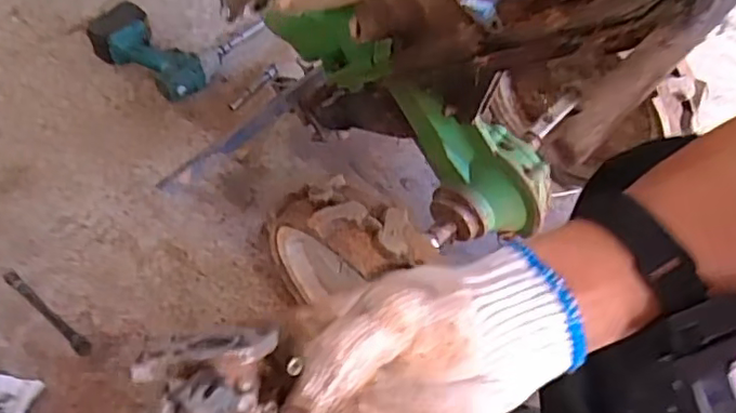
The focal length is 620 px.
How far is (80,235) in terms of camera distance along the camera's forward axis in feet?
3.203

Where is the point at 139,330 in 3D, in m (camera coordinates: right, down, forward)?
(-0.332, 0.180, 0.883)

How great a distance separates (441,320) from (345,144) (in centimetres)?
81.9

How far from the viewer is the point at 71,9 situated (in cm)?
133.4

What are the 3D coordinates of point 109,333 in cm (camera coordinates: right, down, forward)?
(-37.5, 18.5, 88.1)

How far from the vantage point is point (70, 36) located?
127.3 centimetres

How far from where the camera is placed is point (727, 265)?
312 mm

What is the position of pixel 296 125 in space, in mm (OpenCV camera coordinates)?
(-128, -143, 1084)

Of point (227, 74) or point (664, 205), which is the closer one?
point (664, 205)

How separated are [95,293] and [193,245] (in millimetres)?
162

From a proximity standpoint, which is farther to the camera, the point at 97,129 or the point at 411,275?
the point at 97,129

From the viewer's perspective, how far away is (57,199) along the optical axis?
101.6cm

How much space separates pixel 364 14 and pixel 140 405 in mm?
602

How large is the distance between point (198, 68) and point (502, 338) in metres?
0.977

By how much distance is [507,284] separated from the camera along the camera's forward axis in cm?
29.1

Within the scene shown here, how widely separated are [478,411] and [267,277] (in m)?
0.682

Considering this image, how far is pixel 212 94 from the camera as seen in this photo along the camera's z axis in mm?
1160

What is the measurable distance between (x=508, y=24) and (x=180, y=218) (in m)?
0.691

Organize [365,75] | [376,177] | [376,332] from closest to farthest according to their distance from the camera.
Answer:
[376,332]
[365,75]
[376,177]

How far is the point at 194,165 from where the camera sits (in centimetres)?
83.7

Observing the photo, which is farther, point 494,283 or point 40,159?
point 40,159

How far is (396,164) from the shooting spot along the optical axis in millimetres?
1067

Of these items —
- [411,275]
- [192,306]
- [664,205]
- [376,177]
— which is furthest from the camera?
[376,177]
